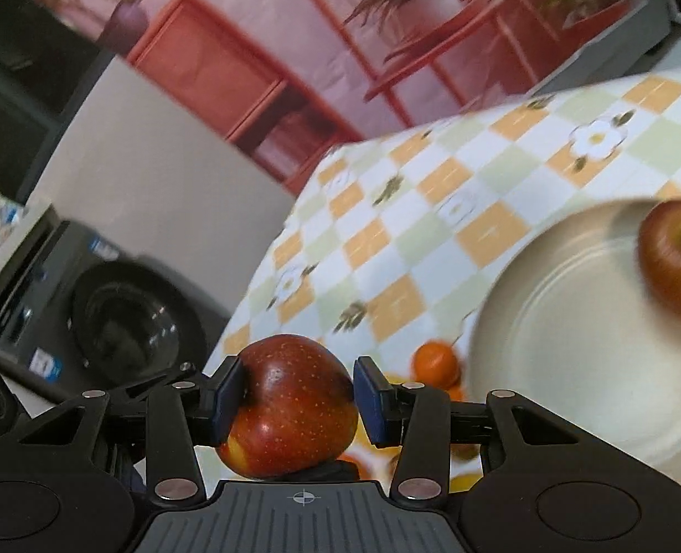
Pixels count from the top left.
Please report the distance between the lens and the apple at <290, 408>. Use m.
0.123 m from the camera.
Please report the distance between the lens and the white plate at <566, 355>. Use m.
0.233 m from the camera.
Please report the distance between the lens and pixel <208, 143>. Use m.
1.160 m from the camera.
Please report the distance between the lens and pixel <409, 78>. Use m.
0.823 m from the camera.
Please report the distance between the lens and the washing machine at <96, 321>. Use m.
1.112 m from the camera.
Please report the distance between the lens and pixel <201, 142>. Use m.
1.155 m from the camera.
